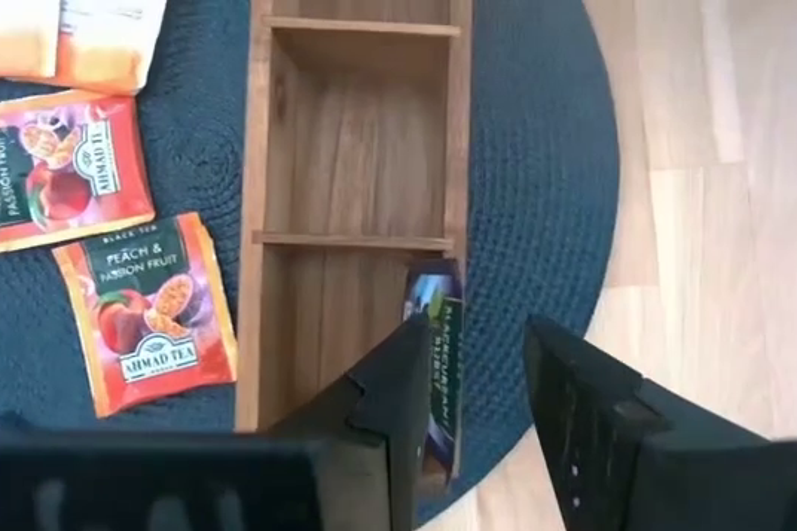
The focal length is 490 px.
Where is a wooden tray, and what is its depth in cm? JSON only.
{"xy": [359, 61], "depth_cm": 19.8}
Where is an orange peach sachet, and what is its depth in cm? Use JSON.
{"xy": [2, 29], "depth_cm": 20.8}
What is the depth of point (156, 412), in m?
0.212
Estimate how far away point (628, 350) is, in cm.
22.2
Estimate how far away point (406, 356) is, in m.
0.086
